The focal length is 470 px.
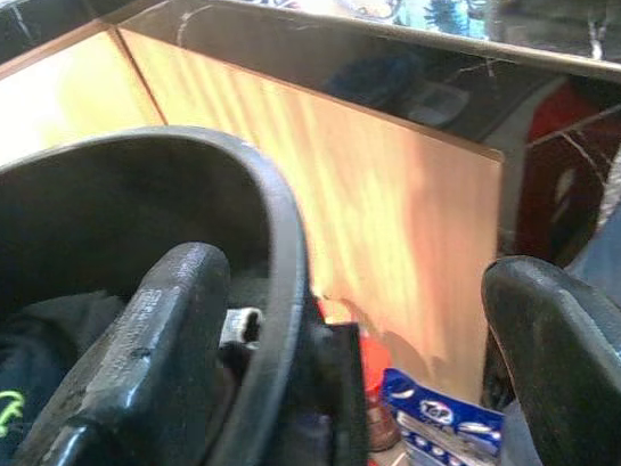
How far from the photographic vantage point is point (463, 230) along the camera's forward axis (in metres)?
0.523

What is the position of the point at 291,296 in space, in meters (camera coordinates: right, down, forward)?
(-0.005, 0.017, 0.125)

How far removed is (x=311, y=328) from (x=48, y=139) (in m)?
1.115

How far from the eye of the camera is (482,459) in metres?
0.728

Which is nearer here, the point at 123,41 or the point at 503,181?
the point at 503,181

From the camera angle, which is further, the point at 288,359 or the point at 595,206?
the point at 595,206

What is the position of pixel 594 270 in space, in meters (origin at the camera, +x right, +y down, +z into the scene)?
(0.201, 0.026, 0.323)

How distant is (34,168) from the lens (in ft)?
0.906

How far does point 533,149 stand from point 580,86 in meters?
0.076

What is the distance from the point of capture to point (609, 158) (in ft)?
1.058

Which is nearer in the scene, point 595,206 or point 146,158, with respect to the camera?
point 146,158

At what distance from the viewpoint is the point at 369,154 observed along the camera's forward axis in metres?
0.573

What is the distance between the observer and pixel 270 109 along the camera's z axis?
0.705 m

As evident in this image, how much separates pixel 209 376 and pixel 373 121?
469mm

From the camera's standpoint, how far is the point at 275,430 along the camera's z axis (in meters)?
0.095

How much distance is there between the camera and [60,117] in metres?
1.038

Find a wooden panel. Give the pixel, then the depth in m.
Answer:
[326, 211], 0.786 m

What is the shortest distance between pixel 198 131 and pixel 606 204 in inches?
11.11
